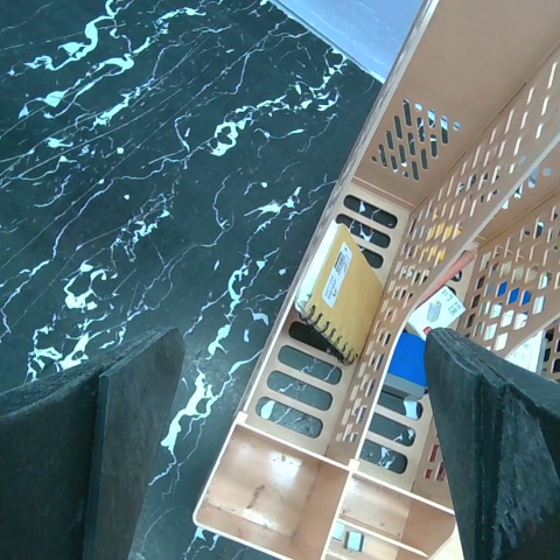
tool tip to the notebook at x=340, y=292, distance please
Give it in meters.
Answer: My estimate: 0.211 meters.
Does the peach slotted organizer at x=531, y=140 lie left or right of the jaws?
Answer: Should be right.
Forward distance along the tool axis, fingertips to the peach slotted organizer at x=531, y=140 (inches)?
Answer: That'd be 5.1 inches.
